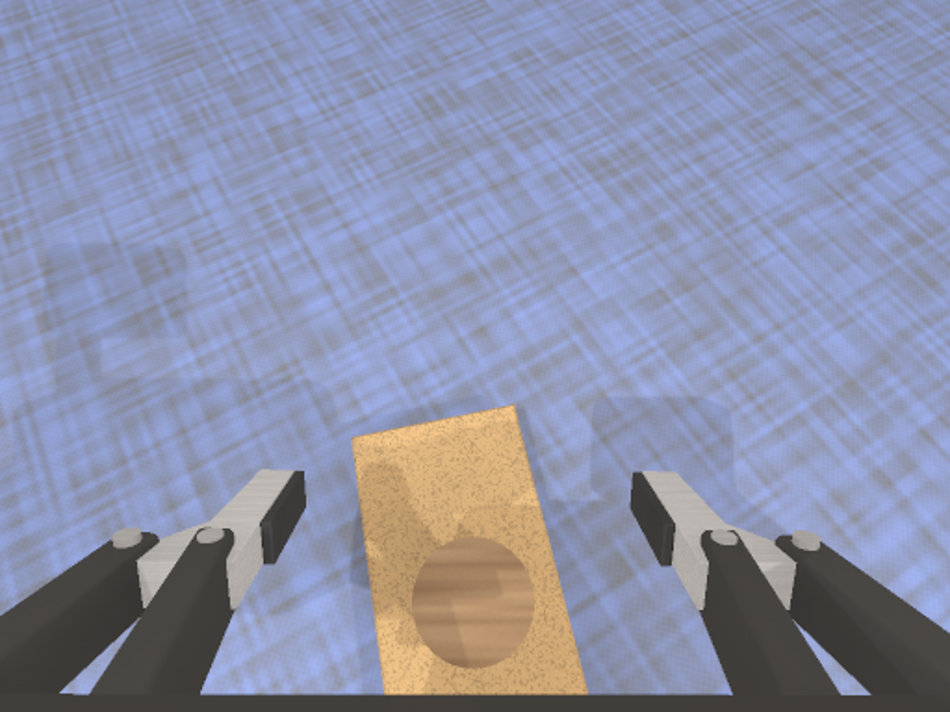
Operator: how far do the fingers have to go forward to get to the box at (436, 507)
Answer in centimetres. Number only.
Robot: 5
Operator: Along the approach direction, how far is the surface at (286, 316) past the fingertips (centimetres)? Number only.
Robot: 11
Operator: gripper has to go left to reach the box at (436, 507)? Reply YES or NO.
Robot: YES
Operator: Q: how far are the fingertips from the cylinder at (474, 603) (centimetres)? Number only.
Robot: 3
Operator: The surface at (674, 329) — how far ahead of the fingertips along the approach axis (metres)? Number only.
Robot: 0.11
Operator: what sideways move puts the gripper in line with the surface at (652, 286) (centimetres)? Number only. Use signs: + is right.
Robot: +8
